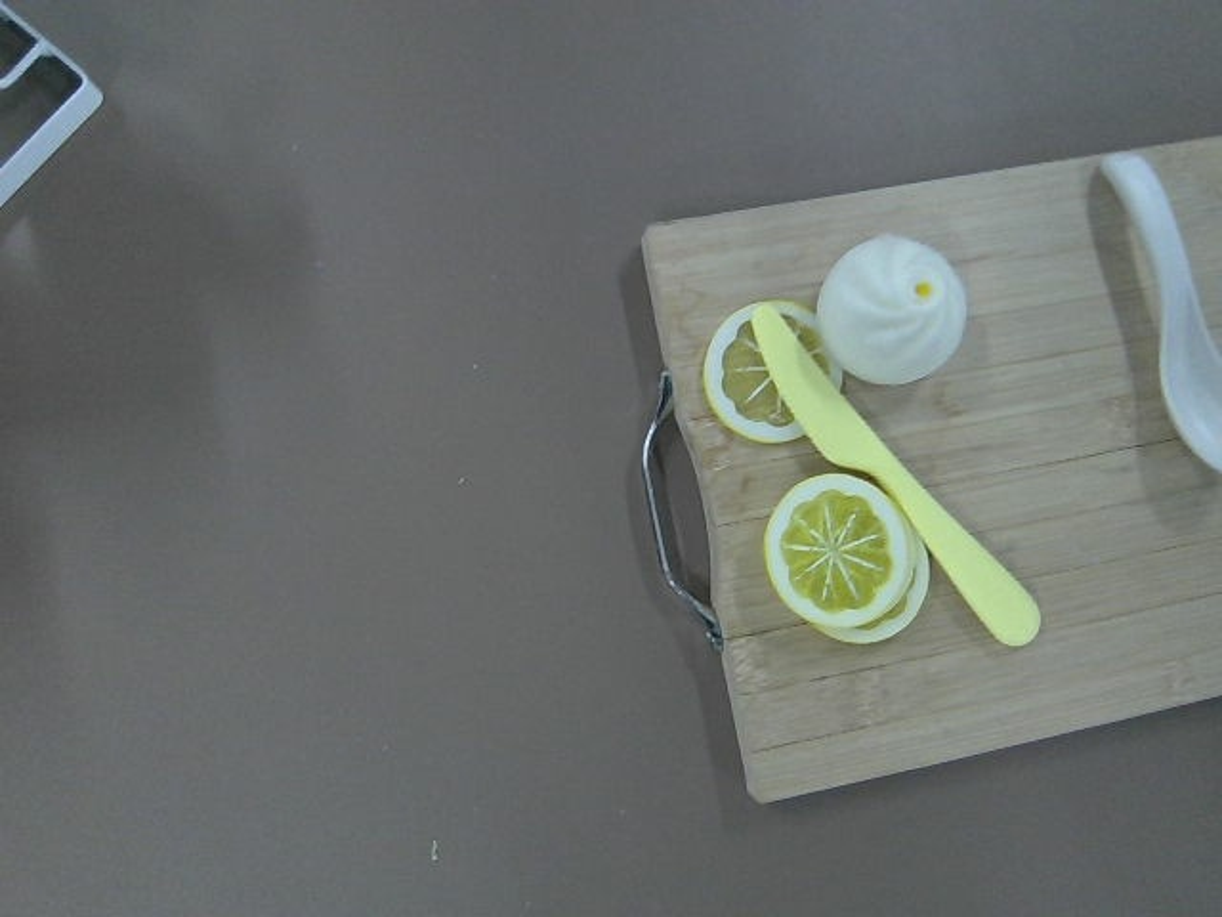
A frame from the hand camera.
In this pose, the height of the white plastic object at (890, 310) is 2.1 inches.
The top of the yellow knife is 0.9 inches above the table.
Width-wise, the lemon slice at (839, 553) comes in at 2.4 inches.
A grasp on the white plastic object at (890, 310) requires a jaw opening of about 2.2 inches.
